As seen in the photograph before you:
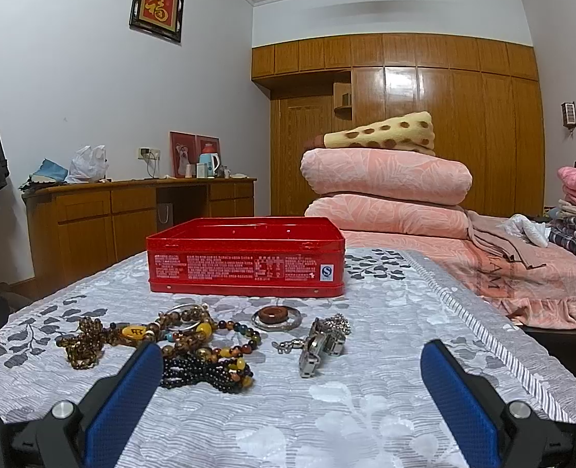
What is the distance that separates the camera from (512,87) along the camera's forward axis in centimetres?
264.1

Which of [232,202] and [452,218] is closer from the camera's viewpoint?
[452,218]

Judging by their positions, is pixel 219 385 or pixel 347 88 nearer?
pixel 219 385

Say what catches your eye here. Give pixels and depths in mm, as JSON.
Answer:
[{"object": "metal watch", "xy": [318, 347], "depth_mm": 214}, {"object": "open red tin box", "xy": [245, 263], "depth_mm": 362}, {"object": "grey leaf-pattern cloth", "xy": [317, 458], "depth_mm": 126}]

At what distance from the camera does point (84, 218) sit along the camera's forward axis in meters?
1.49

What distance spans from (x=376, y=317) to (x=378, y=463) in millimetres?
190

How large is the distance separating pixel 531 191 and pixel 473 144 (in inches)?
33.85

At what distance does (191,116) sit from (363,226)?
2.43 metres

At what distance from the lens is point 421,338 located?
0.840 ft

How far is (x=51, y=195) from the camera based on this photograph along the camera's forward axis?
4.317 ft

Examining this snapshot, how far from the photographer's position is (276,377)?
0.674ft

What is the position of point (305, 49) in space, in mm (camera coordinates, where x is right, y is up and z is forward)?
(211, 2336, 3507)

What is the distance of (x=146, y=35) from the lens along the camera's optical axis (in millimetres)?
2175

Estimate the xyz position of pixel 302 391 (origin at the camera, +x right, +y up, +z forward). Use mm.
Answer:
(10, -102, 188)

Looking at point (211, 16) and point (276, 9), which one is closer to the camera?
point (211, 16)

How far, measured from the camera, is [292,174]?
4.32 metres

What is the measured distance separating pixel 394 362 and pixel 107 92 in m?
2.56

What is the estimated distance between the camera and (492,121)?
2818 millimetres
